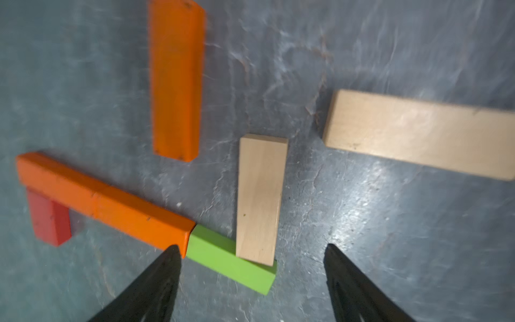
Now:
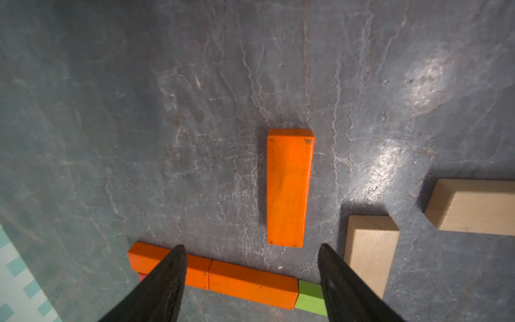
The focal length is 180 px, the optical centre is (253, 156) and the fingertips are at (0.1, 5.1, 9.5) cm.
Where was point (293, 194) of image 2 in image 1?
[177, 81]
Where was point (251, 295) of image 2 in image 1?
[140, 230]
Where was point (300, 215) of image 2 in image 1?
[185, 113]
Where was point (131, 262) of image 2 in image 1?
[19, 170]
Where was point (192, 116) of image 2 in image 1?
out of view
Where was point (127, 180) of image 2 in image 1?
[28, 66]
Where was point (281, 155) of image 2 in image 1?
[163, 24]
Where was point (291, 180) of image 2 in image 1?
[173, 60]
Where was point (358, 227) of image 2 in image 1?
[246, 137]
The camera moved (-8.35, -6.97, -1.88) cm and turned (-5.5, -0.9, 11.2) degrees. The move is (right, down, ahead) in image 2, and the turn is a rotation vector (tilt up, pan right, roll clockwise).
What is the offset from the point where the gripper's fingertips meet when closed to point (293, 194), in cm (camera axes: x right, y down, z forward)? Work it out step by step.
In image 1: (177, 81)
Lens distortion: small
Without the rotation = (177, 81) rotated by (5.5, 0.9, -11.2) degrees = (162, 77)
Disparity in x = 162 - 293 = -131 px
Pixels from centre = 162 - 253 = -91 px
Depth = (focal length * move right - pixels from centre * move ahead) / disparity = (180 * (-8.35) - (-91) * (-1.88)) / (-131) = (-1503 - 171.08) / (-131) = -1674.08 / (-131) = 12.8 cm
Right of the camera: about 2.9 cm
Down from the camera: about 2.5 cm
Offset = (right, down, depth) - fingertips = (2.9, 2.5, 12.8) - (0.1, 5.1, 9.5) = (2.8, -2.6, 3.3) cm
Between the fingers? no
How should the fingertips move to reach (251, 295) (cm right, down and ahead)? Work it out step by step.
In image 1: (140, 230)
Lens distortion: small
Without the rotation = (140, 230) rotated by (5.5, 0.9, -11.2) degrees = (162, 229)
Disparity in x = 162 - 251 = -89 px
Pixels from centre = 162 - 253 = -91 px
Depth = (focal length * move right - pixels from centre * move ahead) / disparity = (180 * (-8.35) - (-91) * (-1.88)) / (-89) = (-1503 - 171.08) / (-89) = -1674.08 / (-89) = 18.8 cm
Right of the camera: about -0.2 cm
Down from the camera: about 13.6 cm
Offset = (right, down, depth) - fingertips = (-0.2, 13.6, 18.8) - (0.1, 5.1, 9.5) = (-0.3, 8.5, 9.3) cm
Between the fingers? no
